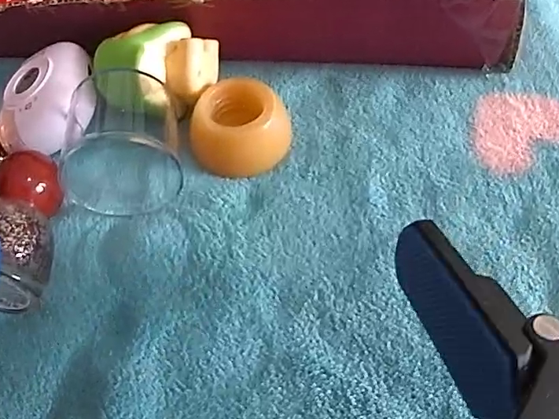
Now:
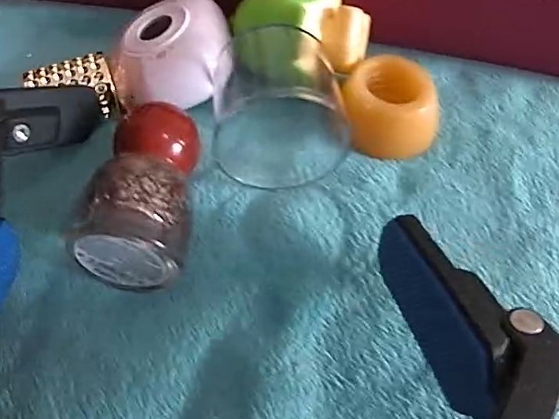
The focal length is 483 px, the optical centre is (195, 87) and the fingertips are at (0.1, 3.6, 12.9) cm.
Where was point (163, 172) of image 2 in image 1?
[20, 214]
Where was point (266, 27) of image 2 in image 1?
[111, 71]
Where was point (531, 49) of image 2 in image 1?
[401, 43]
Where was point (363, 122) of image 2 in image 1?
[207, 146]
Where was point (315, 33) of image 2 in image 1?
[154, 70]
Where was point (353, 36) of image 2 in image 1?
[194, 66]
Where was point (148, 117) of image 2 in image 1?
[15, 164]
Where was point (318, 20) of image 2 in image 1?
[161, 55]
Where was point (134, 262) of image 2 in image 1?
[5, 291]
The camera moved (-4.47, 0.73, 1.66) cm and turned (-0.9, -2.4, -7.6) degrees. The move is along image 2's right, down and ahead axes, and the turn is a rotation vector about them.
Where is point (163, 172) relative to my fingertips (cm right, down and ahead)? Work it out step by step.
Same point in image 1: (20, 214)
Lens distortion: too large to triangulate
Estimated depth ≈ 12.4 cm
Right of the camera = (x − centre x) × depth ÷ focal length = (163 − 195) × 12.4 ÷ 483 = -0.8 cm
Down from the camera = (y − centre y) × depth ÷ focal length = (172 − 87) × 12.4 ÷ 483 = 2.2 cm
Offset = (right, down, depth) − fingertips = (-0.8, 2.2, 12.4) − (0.1, 3.6, 12.9) = (-0.9, -1.4, -0.5) cm
If I closed now, would that point be between the fingertips? maybe
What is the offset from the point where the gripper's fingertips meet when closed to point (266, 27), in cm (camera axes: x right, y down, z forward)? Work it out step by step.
Same point in image 1: (111, 71)
Lens distortion: small
Corrected for the turn = (111, 71) rotated by (0.9, 2.4, 7.6) degrees = (135, 54)
Disparity in x = 135 − 266 = -131 px
Pixels from centre = 135 − 195 = -60 px
Depth = (focal length × move right − pixels from centre × move ahead) ÷ disparity = (483 × (-4.47) − (-60) × 1.66) ÷ (-131) = (-2159.01 − (-99.6)) ÷ (-131) = -2059.41 ÷ (-131) = 15.7 cm
Right of the camera = (x − centre x) × depth ÷ focal length = (266 − 195) × 15.7 ÷ 483 = 2.3 cm
Down from the camera = (y − centre y) × depth ÷ focal length = (27 − 87) × 15.7 ÷ 483 = -2.0 cm
Offset = (right, down, depth) − fingertips = (2.3, -2.0, 15.7) − (0.1, 3.6, 12.9) = (2.2, -5.6, 2.8) cm
If I closed now, would that point be between the fingertips? no
